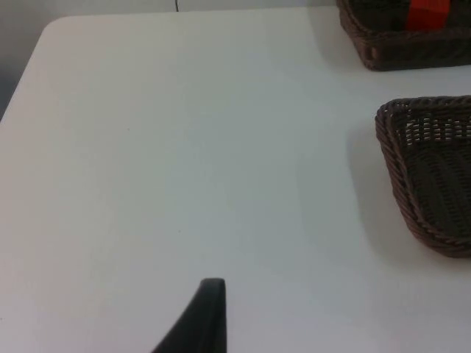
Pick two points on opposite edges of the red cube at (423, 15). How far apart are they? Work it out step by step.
True span ≈ 4.9 cm
Edges: (408, 15), (447, 15)
Span in pixels = 447 − 408 = 39 px
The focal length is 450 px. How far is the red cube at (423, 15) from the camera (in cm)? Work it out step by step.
Distance from the camera = focal length × true span ÷ span in pixels = 450 × 4.9 ÷ 39 = 56.5 cm
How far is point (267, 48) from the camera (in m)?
0.67
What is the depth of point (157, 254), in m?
0.46
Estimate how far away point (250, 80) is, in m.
0.63
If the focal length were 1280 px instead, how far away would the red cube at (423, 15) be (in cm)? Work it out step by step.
Distance from the camera = focal length × true span ÷ span in pixels = 1280 × 4.9 ÷ 39 = 160.8 cm
